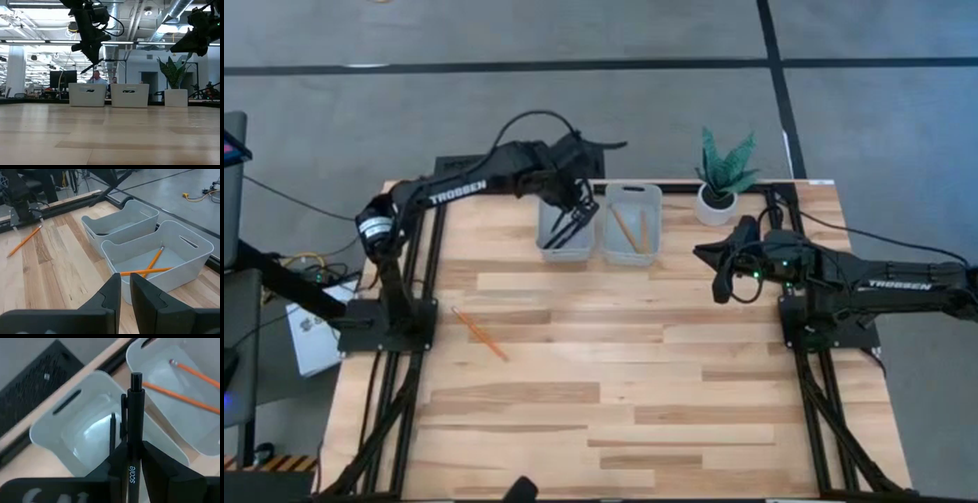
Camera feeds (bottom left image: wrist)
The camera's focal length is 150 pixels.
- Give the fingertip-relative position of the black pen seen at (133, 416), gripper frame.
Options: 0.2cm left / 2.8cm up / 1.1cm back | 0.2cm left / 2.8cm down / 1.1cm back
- 0.2cm left / 2.8cm up / 1.1cm back
